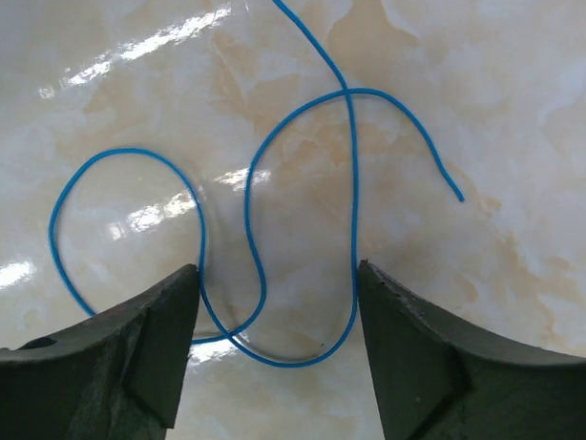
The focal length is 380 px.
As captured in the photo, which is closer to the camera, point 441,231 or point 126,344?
point 126,344

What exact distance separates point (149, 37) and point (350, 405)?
16.9 cm

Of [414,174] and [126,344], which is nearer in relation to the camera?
[126,344]

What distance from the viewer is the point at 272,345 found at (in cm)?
15.7

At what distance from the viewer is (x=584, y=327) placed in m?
0.16

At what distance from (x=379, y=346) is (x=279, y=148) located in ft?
0.26

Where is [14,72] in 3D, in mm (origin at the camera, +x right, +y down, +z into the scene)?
(-104, -55, 137)

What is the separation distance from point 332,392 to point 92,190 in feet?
0.43

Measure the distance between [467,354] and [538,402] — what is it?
16mm

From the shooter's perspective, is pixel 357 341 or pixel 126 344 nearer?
pixel 126 344

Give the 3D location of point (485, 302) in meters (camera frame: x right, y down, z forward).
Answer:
(0.080, 0.034, 0.155)

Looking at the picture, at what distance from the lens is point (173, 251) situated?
5.89 inches

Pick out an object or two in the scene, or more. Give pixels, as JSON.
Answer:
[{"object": "blue cable", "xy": [352, 199]}]

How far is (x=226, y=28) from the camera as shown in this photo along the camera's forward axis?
13.6 centimetres

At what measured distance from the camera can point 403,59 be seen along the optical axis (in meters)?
0.14

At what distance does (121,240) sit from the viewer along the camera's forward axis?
0.487ft

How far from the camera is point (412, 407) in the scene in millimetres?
88

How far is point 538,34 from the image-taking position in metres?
0.14
